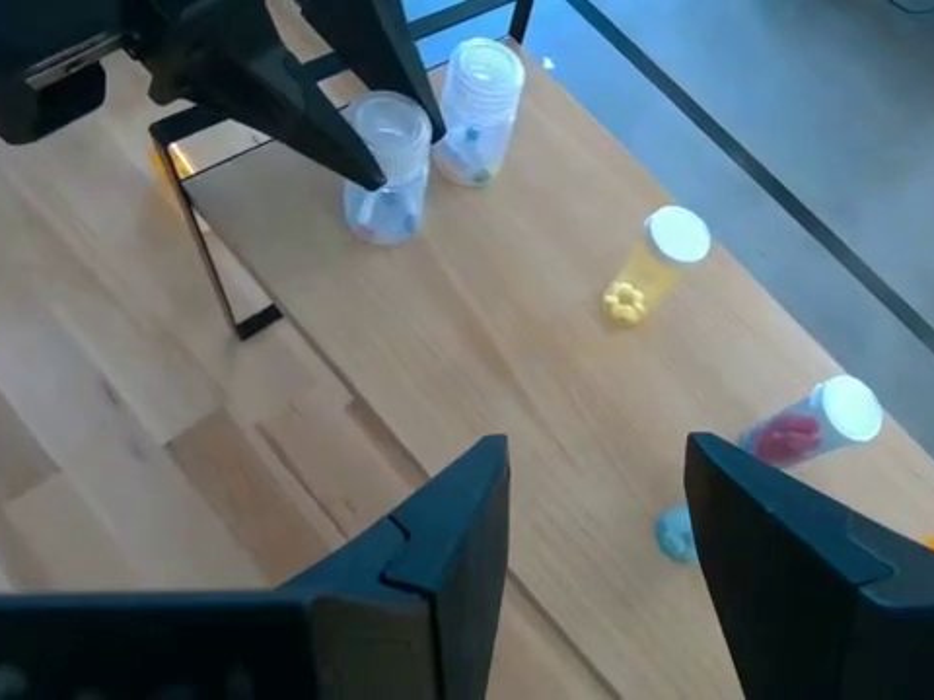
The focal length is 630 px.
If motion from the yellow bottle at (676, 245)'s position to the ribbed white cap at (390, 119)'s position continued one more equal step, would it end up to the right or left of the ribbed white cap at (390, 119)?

left

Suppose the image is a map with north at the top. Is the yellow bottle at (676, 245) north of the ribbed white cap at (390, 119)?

no

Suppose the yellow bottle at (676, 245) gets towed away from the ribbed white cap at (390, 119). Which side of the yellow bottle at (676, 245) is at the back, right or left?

left

